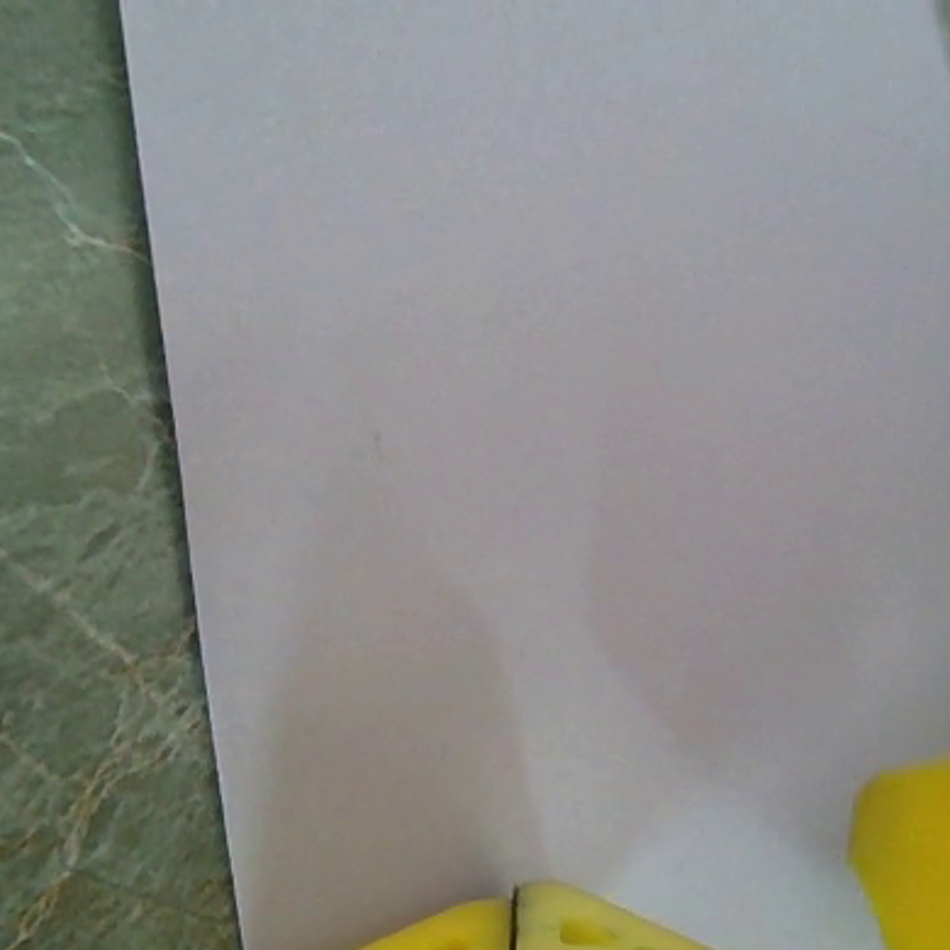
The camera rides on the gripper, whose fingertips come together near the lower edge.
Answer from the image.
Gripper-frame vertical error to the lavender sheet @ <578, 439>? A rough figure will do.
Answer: Move 4 cm up.
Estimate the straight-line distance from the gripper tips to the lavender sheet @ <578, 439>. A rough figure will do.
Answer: 5 cm in a straight line.
